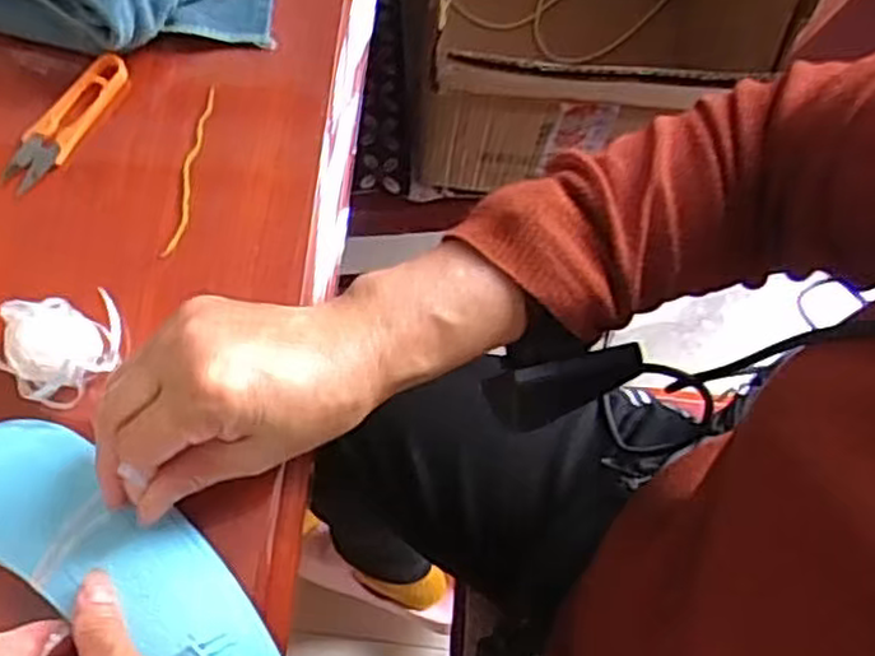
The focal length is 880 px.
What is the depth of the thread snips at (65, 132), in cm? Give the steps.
Endpoints: (121, 57), (16, 181)
True size ≈ 8.8 cm
Size in pixels = √((121 − 16)² + (181 − 57)²) = 162 px
Distance = focal length × true size ÷ size in pixels = 880 × 8.8 ÷ 162 = 47.8 cm
